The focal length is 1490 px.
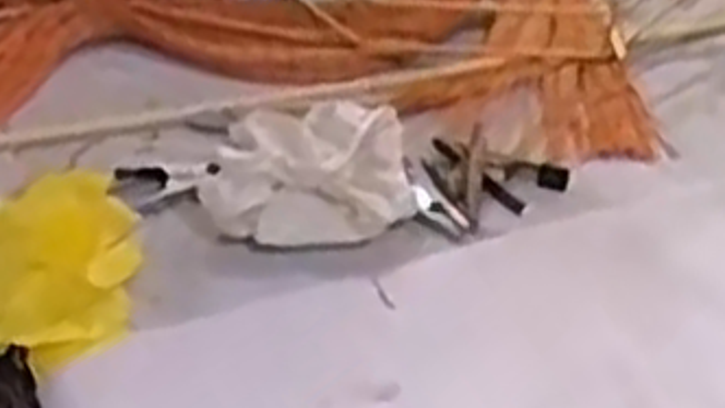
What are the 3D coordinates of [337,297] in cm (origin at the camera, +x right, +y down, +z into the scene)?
(-1.1, 4.1, 65.6)

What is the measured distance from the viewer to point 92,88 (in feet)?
2.618

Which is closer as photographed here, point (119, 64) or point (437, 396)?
point (437, 396)

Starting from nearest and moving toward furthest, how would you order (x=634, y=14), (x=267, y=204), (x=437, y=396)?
1. (x=437, y=396)
2. (x=267, y=204)
3. (x=634, y=14)

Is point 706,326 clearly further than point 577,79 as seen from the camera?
No

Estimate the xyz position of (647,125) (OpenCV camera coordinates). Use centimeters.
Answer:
(14.8, -4.1, 77.3)

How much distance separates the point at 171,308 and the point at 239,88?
178 millimetres

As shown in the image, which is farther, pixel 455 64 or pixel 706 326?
pixel 455 64

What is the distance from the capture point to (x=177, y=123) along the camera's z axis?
2.550 feet

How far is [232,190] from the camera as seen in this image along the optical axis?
2.230ft

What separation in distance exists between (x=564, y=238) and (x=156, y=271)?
190 millimetres

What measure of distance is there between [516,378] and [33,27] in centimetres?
36.5

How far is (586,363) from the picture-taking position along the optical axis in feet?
2.032

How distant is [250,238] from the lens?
0.673 metres

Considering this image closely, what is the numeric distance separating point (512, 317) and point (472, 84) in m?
0.192

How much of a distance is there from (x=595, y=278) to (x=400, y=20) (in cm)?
22.2

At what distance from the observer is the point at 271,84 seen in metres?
0.801

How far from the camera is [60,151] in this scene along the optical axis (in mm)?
764

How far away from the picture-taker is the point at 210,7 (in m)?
0.844

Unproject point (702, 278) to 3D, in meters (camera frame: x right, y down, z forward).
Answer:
(0.151, 0.033, 0.665)

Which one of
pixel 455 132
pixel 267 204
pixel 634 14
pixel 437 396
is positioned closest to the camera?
pixel 437 396

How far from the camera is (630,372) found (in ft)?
2.020

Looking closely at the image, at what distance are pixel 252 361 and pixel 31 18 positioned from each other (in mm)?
304
